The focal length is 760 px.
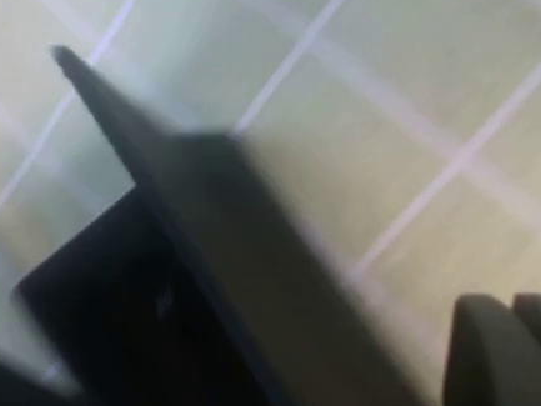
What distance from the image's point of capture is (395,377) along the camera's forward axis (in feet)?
0.649

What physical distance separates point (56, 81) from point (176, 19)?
1.92 inches

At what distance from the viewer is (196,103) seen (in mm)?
227

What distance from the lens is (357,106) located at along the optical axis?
0.678 ft

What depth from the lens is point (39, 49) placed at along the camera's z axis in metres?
0.250

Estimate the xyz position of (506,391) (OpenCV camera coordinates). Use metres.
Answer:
(0.027, 0.022, 0.088)

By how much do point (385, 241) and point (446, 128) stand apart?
0.110ft

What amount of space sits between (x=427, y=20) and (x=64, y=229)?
13.2cm

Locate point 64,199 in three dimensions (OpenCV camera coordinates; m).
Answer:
(-0.068, -0.001, 0.248)

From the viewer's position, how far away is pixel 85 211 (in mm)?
245

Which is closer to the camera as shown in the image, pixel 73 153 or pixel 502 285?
pixel 502 285

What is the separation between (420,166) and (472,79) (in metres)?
0.025

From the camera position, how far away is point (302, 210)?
0.703 ft

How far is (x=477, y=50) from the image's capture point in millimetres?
194

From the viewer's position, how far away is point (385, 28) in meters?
0.203

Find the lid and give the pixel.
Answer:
[248,276]

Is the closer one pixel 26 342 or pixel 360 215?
pixel 360 215
